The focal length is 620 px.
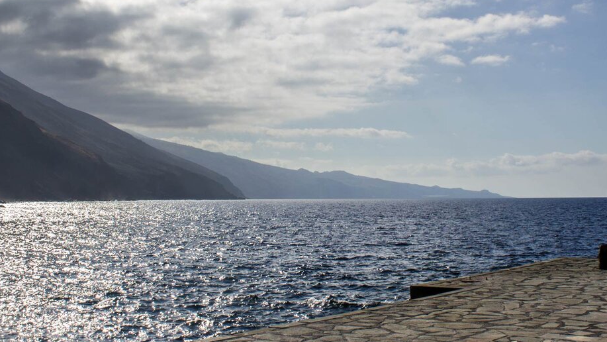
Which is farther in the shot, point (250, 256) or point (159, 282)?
point (250, 256)

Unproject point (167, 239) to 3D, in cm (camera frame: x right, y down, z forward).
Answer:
(-1297, 654, 6080)

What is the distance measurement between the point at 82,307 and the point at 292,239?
3367 centimetres

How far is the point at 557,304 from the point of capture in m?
11.2

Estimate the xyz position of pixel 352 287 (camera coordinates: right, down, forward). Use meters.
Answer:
(2.05, 4.84, 25.91)

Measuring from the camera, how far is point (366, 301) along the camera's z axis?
22.3m

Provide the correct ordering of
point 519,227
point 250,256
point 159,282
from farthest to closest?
point 519,227 > point 250,256 > point 159,282

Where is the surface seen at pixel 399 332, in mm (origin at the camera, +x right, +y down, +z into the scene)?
(1399, 2336, 9040)

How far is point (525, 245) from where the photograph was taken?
45510mm

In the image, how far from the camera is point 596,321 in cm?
952

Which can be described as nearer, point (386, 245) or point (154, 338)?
point (154, 338)

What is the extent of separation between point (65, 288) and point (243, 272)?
8.56 meters

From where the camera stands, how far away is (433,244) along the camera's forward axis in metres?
47.6

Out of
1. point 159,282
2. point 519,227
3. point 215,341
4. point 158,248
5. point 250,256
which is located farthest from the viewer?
point 519,227

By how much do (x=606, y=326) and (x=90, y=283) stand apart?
86.2 feet

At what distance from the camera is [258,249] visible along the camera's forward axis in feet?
156

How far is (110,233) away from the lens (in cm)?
7011

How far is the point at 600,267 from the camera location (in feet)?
55.1

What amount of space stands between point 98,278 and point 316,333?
85.0 feet

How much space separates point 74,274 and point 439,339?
29965mm

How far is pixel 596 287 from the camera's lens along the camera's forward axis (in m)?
13.4

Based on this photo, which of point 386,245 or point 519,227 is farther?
point 519,227

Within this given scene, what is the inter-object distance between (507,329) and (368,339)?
213 cm
